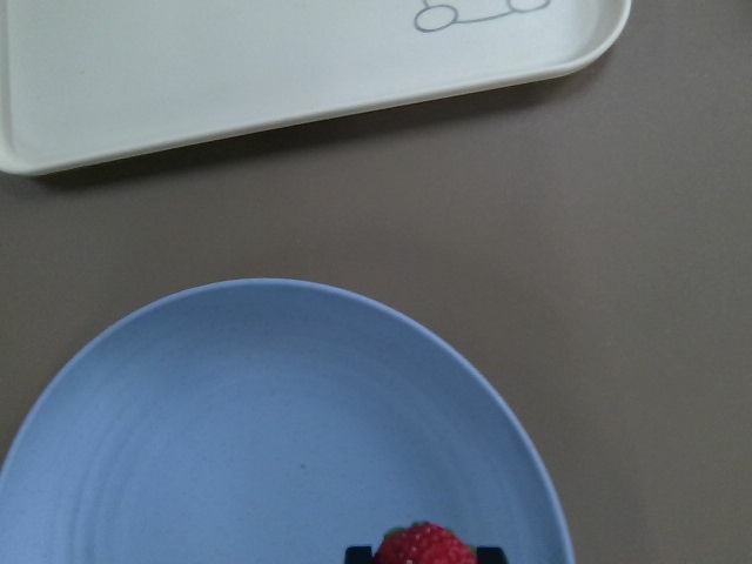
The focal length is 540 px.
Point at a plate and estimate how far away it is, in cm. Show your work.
Pixel: (247, 422)
Opposite edges: (26, 421), (517, 421)
Apparent span = 517 − 26 = 491 px
Physical span ≈ 19.1 cm
Depth = focal length × physical span / apparent span = 540 × 19.1 / 491 = 21.0 cm
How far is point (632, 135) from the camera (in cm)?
22.7
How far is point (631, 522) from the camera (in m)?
0.209
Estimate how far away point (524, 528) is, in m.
0.200
